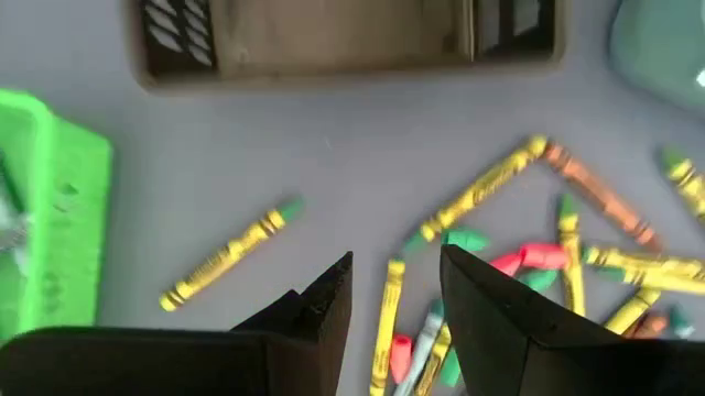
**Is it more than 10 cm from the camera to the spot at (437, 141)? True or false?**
true

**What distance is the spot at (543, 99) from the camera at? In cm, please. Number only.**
18.8

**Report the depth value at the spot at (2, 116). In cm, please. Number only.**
16.8

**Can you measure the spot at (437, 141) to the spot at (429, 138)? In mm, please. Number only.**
5

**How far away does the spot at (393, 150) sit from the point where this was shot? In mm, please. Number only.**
187

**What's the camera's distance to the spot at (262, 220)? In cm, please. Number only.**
18.4

